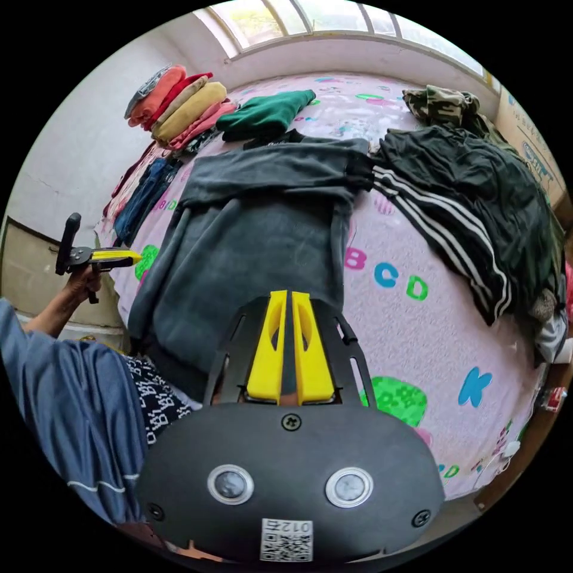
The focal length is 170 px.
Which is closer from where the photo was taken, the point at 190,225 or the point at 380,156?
the point at 380,156

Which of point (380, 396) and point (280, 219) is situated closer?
point (380, 396)

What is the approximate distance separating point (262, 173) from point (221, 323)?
0.369m

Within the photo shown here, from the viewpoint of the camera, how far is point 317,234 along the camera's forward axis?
306 mm

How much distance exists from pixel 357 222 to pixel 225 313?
317 millimetres

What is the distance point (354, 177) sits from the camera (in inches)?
11.19

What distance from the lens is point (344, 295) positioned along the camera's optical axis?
0.275 m

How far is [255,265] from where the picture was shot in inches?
12.87

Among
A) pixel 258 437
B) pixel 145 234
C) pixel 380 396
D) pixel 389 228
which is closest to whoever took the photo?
pixel 258 437

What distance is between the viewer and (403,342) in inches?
9.04

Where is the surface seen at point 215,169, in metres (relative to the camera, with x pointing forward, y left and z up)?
(0.434, 0.230, 0.397)

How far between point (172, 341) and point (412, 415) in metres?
0.503

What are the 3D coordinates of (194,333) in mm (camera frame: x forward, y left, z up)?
(314, 191, -90)

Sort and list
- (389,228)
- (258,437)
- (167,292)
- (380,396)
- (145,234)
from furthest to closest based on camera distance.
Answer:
(145,234), (167,292), (389,228), (380,396), (258,437)

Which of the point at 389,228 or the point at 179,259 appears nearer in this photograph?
the point at 389,228

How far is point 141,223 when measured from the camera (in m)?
0.551

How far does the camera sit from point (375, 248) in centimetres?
28.1

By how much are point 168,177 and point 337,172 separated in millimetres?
771

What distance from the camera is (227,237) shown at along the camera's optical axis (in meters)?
0.362

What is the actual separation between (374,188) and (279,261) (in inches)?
10.96

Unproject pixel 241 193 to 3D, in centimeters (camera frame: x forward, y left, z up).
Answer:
(36.4, 10.9, 24.1)

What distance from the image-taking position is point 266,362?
0.228ft

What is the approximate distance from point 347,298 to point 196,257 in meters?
0.339
